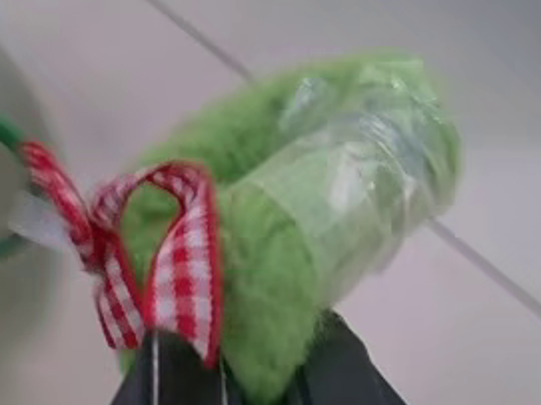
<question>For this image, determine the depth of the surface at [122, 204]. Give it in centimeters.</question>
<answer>The camera is 10.0 centimeters from the surface at [122, 204].</answer>
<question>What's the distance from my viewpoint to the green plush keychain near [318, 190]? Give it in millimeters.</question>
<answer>It's 88 millimeters away.</answer>
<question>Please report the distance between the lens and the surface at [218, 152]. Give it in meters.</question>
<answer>Maybe 0.107 meters.</answer>
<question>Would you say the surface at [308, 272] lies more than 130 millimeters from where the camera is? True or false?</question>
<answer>false</answer>
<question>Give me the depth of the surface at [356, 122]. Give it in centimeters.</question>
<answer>10.1 centimeters from the camera.</answer>
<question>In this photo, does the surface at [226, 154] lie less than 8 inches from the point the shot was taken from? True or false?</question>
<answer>true</answer>
